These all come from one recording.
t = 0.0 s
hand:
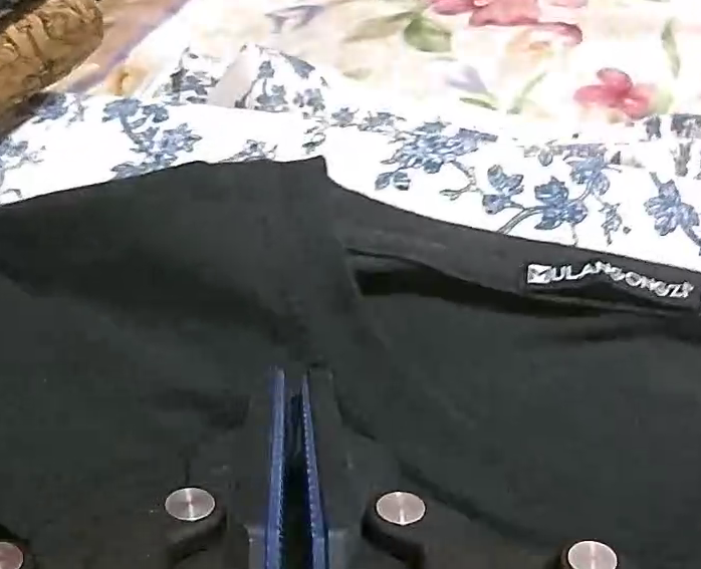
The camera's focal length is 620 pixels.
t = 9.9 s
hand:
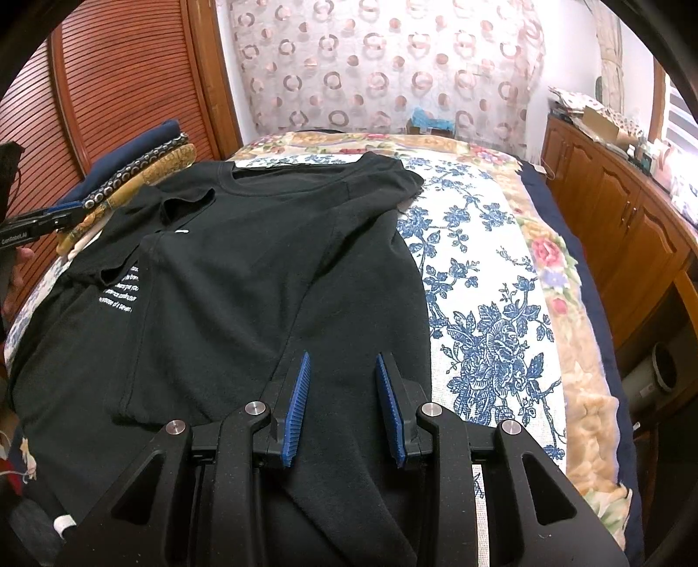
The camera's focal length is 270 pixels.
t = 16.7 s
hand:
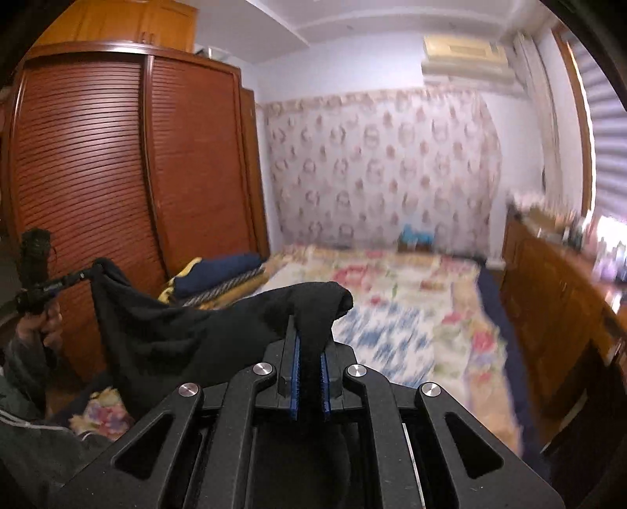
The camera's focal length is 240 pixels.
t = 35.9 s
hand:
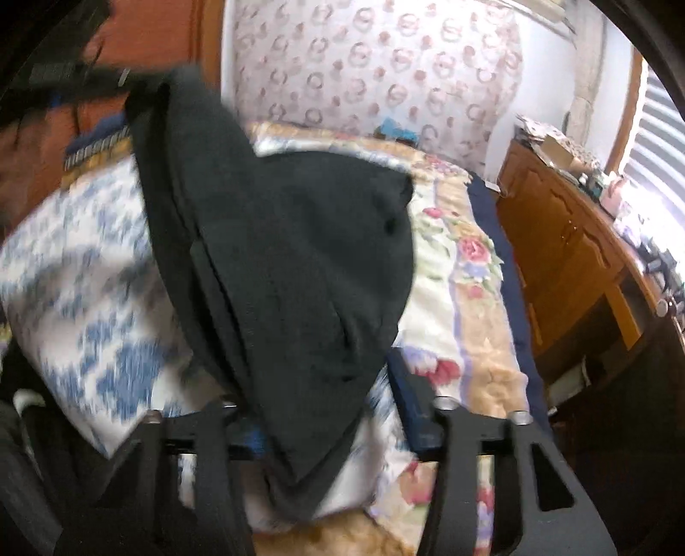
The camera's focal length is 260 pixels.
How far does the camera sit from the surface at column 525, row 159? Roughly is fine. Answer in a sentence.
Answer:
It's 131 centimetres away.
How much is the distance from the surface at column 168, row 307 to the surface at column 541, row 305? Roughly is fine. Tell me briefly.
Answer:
About 140 centimetres apart.
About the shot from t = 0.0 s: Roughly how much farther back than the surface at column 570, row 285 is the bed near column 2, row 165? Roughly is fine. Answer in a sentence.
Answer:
I'd say 8 centimetres.
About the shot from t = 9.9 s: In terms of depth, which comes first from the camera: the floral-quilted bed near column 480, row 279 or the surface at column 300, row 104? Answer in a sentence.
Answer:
That would be the floral-quilted bed near column 480, row 279.
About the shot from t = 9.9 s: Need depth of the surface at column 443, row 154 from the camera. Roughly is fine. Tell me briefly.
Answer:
Roughly 98 centimetres.
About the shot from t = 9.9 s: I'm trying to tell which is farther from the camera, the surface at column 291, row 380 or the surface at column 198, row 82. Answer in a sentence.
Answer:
I'd go with the surface at column 198, row 82.
